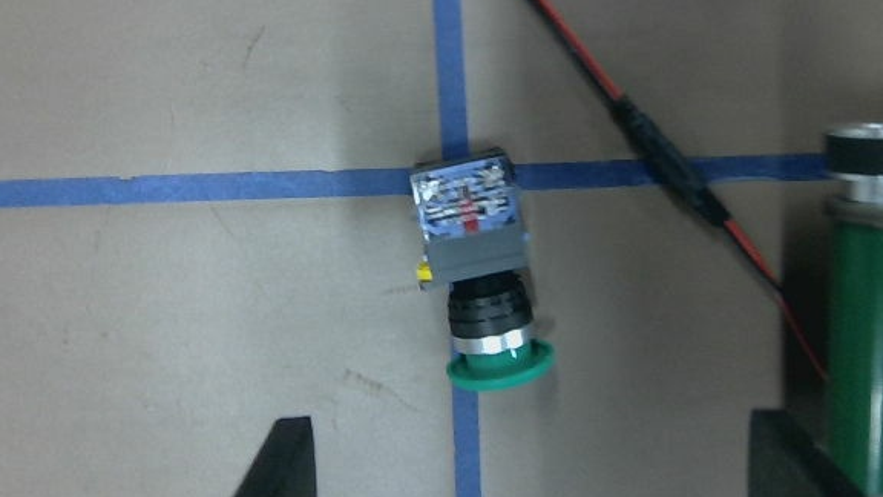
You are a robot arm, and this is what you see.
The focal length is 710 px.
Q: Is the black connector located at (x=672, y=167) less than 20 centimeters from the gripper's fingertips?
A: Yep
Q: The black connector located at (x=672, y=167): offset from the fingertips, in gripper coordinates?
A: Right by 6.0 centimeters, up by 4.9 centimeters, forward by 10.3 centimeters
